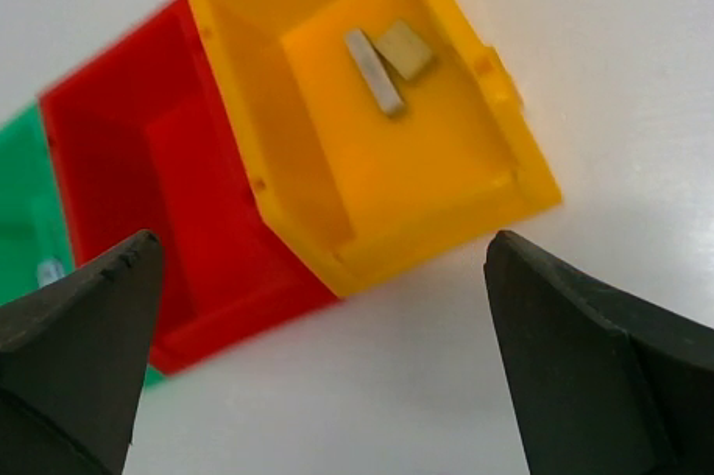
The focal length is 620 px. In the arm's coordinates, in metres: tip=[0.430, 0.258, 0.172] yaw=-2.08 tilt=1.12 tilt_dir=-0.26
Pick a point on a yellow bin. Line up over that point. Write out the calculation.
Yellow bin: at (367, 192)
Going straight down, the gripper lands at: (496, 264)
Error right in the picture ≈ -0.071 m
Error up in the picture ≈ 0.043 m
Picture right, in the arm's axes = (cos(yaw), sin(yaw)) = (cos(-2.08), sin(-2.08)) = (-0.487, -0.873)
Picture up, in the arm's axes = (-sin(yaw), cos(yaw)) = (0.873, -0.487)
Move = error right × picture right + error up × picture up = -0.071 × (-0.487, -0.873) + 0.043 × (0.873, -0.487) = (0.072, 0.041) m
Target = tip + move = (0.430, 0.258) + (0.072, 0.041) = (0.502, 0.299) m
Length of the move = √(0.072² + 0.041²) = 0.083 m
Lined up before moving (within 0.02 m)? 0.083 ≥ 0.02, so no
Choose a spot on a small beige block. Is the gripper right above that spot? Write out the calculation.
Small beige block: at (402, 45)
Going straight down, the gripper lands at: (496, 264)
Error right in the picture ≈ -0.041 m
Error up in the picture ≈ 0.120 m
Picture right, in the arm's axes = (cos(yaw), sin(yaw)) = (cos(-2.08), sin(-2.08)) = (-0.487, -0.873)
Picture up, in the arm's axes = (-sin(yaw), cos(yaw)) = (0.873, -0.487)
Move = error right × picture right + error up × picture up = -0.041 × (-0.487, -0.873) + 0.120 × (0.873, -0.487) = (0.125, -0.023) m
Target = tip + move = (0.430, 0.258) + (0.125, -0.023) = (0.555, 0.235) m
Length of the move = √(0.125² + (-0.023)²) = 0.127 m
Lined up (within 0.02 m)? 0.127 ≥ 0.02, so no
